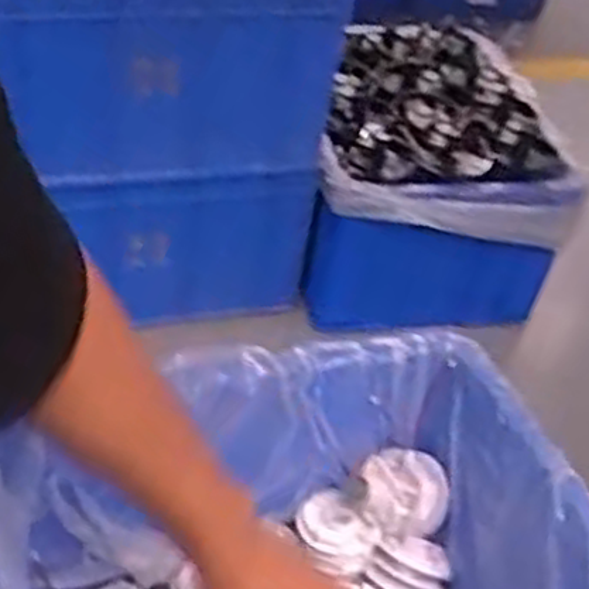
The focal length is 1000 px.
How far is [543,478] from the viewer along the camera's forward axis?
688 millimetres

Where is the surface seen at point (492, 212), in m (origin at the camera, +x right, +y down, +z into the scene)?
(0.264, -0.107, 1.371)

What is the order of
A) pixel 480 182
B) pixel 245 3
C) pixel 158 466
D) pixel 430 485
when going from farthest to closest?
pixel 480 182, pixel 245 3, pixel 430 485, pixel 158 466

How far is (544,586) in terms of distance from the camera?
2.317 feet

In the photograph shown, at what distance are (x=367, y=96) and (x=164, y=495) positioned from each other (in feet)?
3.58

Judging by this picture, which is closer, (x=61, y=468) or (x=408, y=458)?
(x=61, y=468)

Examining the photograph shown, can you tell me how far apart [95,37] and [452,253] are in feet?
1.84

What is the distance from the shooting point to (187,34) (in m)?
1.25

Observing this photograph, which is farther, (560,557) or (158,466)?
(560,557)

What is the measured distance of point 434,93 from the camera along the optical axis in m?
1.50

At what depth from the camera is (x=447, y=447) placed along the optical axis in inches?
32.28

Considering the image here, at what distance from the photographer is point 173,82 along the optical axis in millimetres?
1304

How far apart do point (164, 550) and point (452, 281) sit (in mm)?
812

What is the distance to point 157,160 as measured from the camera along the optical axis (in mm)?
1370

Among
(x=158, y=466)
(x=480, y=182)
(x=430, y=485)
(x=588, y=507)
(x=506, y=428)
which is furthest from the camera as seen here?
(x=480, y=182)

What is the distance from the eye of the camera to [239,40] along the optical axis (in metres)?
1.26

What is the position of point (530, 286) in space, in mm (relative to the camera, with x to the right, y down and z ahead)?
(345, -10, 1493)

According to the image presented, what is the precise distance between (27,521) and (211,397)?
174 mm

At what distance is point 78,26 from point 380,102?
0.46 metres

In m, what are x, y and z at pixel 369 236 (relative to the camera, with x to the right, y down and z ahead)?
(0.106, -0.080, 1.451)

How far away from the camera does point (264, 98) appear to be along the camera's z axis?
1304 mm

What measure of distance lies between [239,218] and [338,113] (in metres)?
0.20

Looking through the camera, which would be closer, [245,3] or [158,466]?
[158,466]
